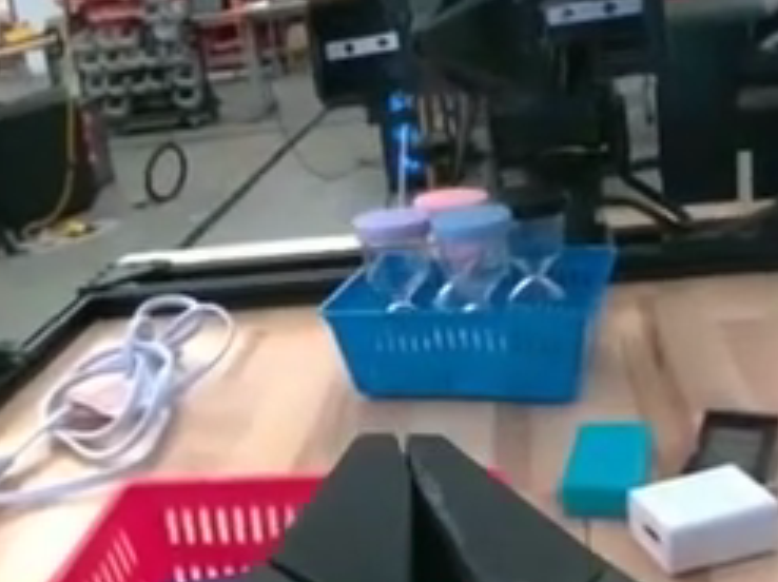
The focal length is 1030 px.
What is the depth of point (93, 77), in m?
5.278
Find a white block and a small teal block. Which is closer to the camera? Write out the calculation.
White block: pixel (700, 513), depth ≈ 39.4 cm
Small teal block: pixel (608, 472), depth ≈ 44.9 cm
Compare the depths: 39.4 < 44.9
Closer: white block
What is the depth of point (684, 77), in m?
0.980
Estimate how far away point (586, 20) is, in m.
0.509
